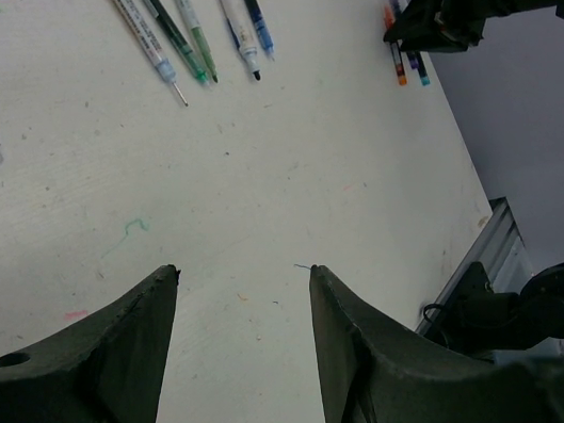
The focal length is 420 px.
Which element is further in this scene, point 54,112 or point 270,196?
point 270,196

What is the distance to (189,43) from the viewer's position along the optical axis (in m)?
0.316

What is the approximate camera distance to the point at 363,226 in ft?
1.389

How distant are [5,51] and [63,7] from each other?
51 millimetres

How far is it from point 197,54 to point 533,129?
1.822 feet

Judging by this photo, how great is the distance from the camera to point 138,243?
0.841ft

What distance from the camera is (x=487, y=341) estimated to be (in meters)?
0.455

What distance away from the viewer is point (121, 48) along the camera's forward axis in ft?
0.906

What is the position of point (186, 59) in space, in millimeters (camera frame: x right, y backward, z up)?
(-72, -308, 115)

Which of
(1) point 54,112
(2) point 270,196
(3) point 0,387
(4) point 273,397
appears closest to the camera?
(3) point 0,387

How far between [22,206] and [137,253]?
0.068 meters

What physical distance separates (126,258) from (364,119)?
0.317m

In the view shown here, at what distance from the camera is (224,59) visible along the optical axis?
1.114 ft

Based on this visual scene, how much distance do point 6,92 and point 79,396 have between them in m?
0.216

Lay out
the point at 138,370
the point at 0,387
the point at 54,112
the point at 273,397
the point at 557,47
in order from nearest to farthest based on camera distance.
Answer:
the point at 0,387
the point at 138,370
the point at 54,112
the point at 273,397
the point at 557,47

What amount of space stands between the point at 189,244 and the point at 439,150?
43.4 centimetres

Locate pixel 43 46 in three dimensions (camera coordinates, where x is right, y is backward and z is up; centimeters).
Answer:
(-14.2, -24.0, 9.8)

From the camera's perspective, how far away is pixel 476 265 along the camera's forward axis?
56.3cm

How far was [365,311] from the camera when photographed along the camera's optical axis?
4.01 inches

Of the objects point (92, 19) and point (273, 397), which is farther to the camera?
point (273, 397)

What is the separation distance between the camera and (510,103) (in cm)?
64.4

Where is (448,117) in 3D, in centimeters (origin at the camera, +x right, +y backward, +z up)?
(25.4, -63.6, 14.4)

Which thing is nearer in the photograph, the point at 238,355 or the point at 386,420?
the point at 386,420
